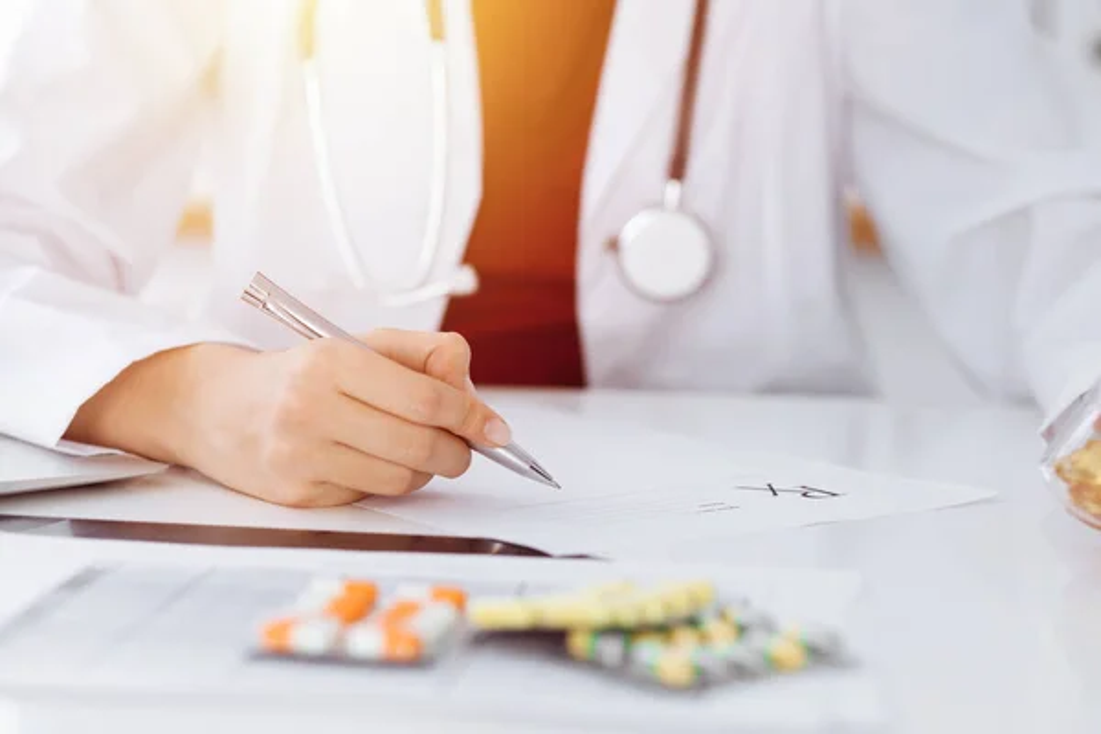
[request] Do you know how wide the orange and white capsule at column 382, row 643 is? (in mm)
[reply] 9 millimeters
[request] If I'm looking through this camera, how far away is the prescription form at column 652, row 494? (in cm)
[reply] 79 centimeters
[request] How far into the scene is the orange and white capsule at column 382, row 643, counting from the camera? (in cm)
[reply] 59 centimeters
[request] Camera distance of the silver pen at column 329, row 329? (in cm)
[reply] 79 centimeters
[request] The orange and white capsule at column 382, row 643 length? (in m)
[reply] 0.02 meters
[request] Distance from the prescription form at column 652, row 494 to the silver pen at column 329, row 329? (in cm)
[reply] 13 centimeters
